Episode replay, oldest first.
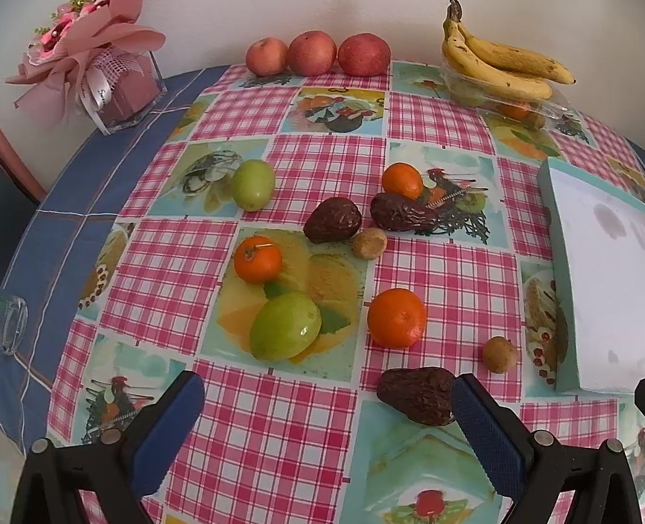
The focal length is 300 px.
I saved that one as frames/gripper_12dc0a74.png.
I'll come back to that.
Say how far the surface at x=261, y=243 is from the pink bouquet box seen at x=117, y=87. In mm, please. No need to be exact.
approximately 411 mm
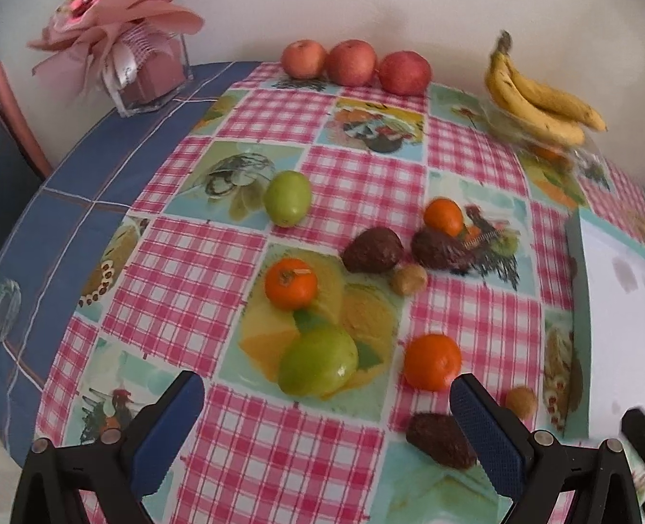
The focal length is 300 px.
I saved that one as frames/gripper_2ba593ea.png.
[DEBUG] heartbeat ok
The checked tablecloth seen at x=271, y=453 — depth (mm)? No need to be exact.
approximately 156 mm
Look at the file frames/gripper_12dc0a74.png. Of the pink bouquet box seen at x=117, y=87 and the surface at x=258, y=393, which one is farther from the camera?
the pink bouquet box seen at x=117, y=87
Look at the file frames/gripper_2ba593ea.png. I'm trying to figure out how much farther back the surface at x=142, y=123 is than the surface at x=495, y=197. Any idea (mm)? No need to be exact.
approximately 100 mm
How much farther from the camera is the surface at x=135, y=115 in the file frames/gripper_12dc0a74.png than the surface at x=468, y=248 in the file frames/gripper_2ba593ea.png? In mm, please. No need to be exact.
155 mm
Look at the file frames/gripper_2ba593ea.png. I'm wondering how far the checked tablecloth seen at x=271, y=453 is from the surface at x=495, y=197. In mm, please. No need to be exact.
approximately 303 mm
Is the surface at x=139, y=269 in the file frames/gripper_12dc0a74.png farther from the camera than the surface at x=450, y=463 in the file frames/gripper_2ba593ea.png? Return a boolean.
true
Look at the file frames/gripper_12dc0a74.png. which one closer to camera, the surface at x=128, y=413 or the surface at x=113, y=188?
the surface at x=128, y=413
